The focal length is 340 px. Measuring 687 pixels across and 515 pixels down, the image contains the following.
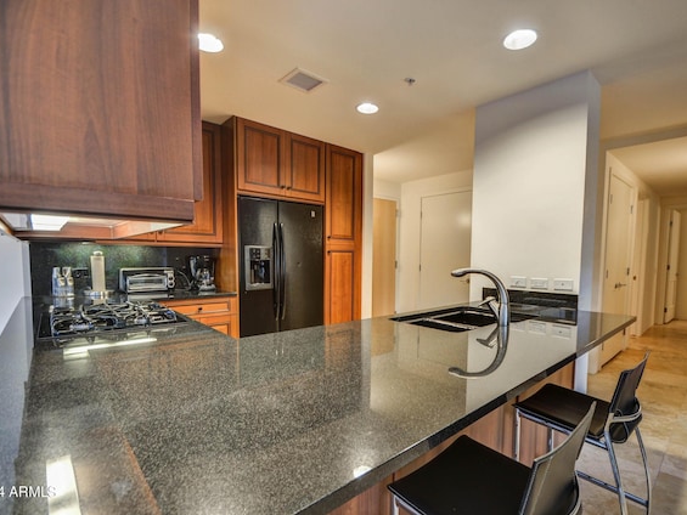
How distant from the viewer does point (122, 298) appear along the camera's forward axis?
2.51m

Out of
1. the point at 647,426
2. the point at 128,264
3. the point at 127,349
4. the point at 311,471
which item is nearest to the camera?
the point at 311,471

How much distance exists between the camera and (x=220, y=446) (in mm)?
579

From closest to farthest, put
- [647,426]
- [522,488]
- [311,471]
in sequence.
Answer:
[311,471] < [522,488] < [647,426]

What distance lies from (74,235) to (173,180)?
1601 millimetres

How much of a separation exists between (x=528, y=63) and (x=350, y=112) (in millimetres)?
1260

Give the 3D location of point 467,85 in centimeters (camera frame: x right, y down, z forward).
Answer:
(81, -112, 215)

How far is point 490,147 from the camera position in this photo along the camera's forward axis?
239cm

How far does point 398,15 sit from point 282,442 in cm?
176

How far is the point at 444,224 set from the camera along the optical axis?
16.1ft

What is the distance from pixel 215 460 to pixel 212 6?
1.79 meters

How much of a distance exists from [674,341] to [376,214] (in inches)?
179

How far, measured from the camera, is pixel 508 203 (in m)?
2.30

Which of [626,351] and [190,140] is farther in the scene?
[626,351]

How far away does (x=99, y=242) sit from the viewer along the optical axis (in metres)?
2.65

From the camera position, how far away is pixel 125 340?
1313mm

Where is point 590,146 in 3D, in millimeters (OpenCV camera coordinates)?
(1512, -679, 1986)

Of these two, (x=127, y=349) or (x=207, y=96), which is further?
(x=207, y=96)

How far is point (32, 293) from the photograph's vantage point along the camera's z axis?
2.53m

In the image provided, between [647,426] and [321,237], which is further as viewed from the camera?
[321,237]

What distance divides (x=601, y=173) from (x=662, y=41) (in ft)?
5.69

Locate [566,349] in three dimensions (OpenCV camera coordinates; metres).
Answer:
(0.80, 0.33, 1.17)

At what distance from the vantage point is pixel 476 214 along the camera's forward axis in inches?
98.0
